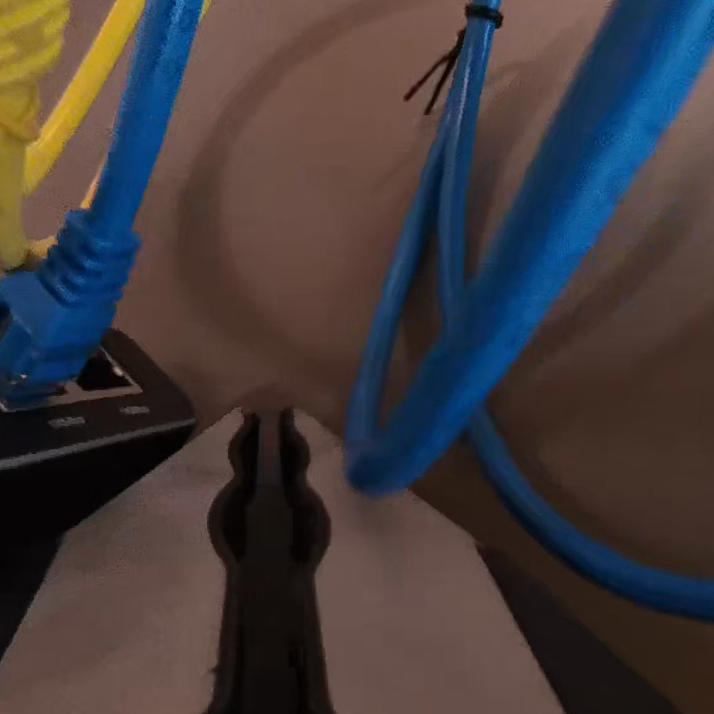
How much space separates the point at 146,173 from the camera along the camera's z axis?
0.301ft

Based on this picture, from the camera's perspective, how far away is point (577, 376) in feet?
0.537

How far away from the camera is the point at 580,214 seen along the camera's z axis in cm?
6.4

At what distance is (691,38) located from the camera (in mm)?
58

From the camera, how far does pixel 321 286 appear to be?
0.178 m

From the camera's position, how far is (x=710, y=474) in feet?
0.500

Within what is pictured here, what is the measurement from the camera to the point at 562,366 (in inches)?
6.49
